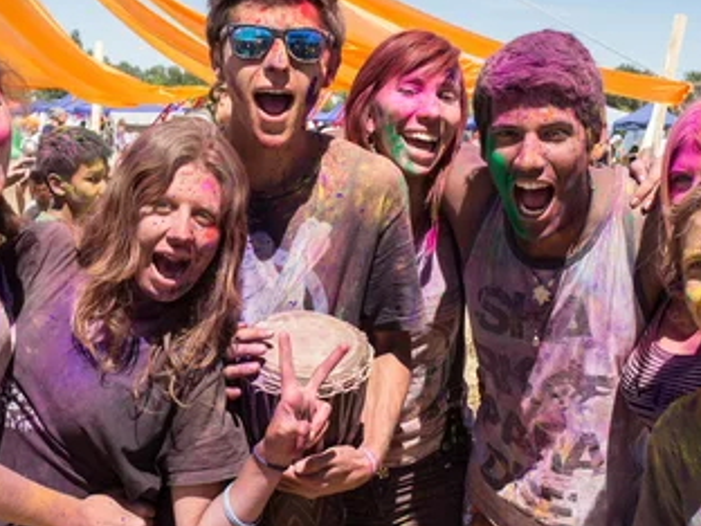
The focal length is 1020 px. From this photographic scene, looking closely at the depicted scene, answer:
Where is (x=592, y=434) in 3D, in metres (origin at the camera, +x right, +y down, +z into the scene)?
(0.60, 0.43, 2.53)

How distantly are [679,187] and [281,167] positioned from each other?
0.91 meters

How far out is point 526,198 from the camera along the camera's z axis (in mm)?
2486

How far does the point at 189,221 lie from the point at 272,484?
0.55 metres

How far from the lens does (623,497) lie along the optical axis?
2550 millimetres

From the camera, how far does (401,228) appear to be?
249 cm

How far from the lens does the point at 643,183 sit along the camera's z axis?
8.35 feet

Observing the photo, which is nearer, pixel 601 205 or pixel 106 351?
pixel 106 351

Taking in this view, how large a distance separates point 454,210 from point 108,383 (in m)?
1.16

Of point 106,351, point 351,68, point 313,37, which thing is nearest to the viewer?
point 106,351

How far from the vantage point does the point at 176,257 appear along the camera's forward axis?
2.04 m

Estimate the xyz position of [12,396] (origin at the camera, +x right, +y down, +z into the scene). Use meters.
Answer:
(-0.67, 0.27, 2.04)

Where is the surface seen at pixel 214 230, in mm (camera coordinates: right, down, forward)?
(-273, -65, 2066)

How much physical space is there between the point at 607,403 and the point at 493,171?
641 millimetres

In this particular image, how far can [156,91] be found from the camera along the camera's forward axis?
10.4 meters

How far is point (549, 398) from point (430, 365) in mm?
363

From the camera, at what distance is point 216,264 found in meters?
2.12

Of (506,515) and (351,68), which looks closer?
(506,515)

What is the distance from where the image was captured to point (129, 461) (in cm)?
204

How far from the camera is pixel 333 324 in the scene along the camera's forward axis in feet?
7.34

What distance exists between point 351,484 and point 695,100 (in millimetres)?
1165

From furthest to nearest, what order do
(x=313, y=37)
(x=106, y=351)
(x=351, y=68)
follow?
1. (x=351, y=68)
2. (x=313, y=37)
3. (x=106, y=351)

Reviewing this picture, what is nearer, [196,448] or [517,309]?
[196,448]
